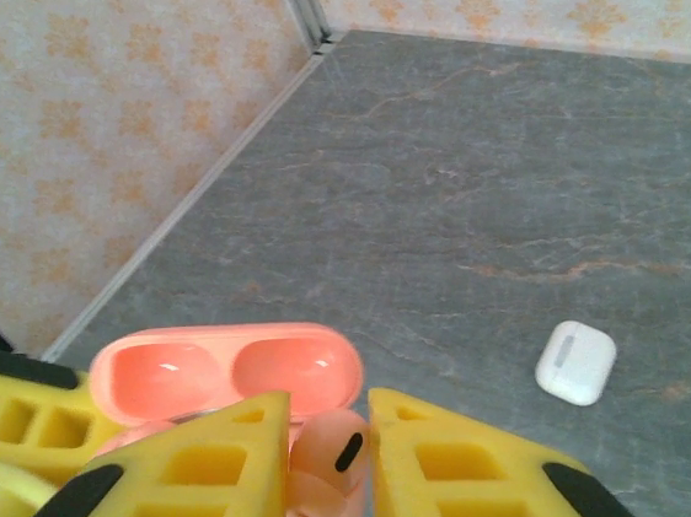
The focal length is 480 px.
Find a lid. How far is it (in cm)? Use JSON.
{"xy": [164, 373], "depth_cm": 11.1}
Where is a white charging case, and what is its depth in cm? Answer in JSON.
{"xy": [578, 357], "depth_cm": 34.9}
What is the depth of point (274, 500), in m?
0.069
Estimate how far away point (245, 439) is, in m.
0.070
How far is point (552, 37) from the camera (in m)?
0.577
